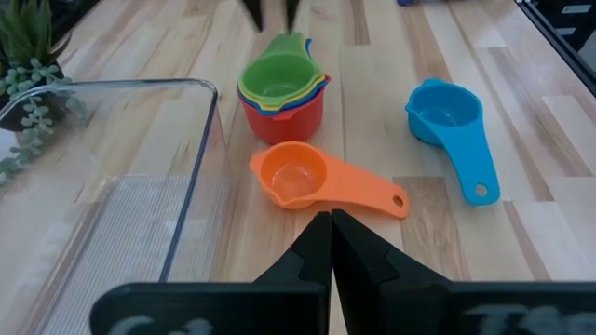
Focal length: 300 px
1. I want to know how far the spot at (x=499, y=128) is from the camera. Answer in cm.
Approx. 30.3 cm.
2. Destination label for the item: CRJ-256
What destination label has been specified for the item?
The specified destination label is CRJ-256.
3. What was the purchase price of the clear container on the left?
The price of the clear container cannot be determined from the photo.
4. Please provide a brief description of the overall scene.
Several colourful scoop-like cups rest on a light wooden surface, some of them stacked together and others lying separately. A clear container stands on the left near a green plant, and black gripper parts are visible along the bottom edge.
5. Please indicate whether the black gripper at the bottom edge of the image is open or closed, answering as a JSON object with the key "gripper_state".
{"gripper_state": "closed"}
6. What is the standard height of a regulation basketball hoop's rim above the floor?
The rim of a regulation basketball hoop stands 10 feet, or approximately 3.05 metres, above the floor.
